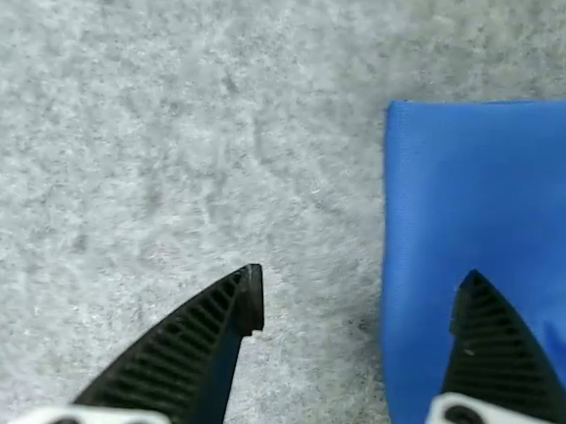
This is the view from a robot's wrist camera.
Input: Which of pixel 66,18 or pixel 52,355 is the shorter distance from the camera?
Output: pixel 66,18
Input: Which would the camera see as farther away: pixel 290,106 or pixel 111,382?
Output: pixel 290,106
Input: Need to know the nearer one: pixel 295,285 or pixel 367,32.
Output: pixel 367,32
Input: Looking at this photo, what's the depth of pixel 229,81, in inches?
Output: ~6.6 inches
